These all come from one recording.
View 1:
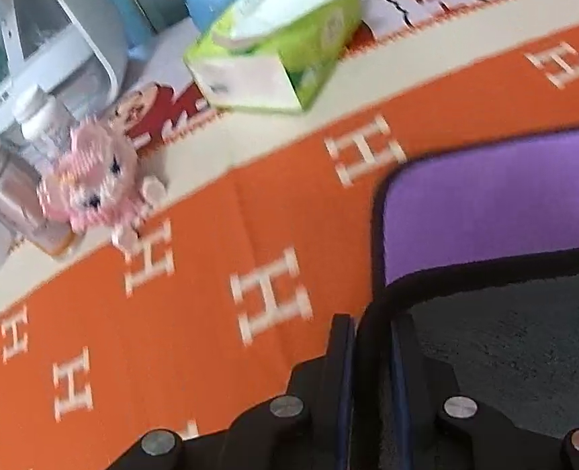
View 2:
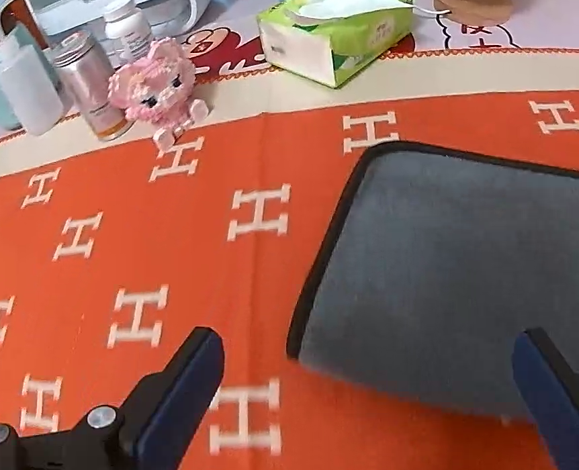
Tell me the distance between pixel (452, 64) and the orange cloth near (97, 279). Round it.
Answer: 38 cm
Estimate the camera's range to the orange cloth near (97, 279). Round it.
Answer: 31 cm
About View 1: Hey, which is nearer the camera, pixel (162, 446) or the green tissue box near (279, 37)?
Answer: pixel (162, 446)
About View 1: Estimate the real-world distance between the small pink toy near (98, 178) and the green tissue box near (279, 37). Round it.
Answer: 16 cm
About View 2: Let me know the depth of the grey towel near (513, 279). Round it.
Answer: 23 cm
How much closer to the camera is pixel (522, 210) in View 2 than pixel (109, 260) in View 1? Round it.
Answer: 5 cm
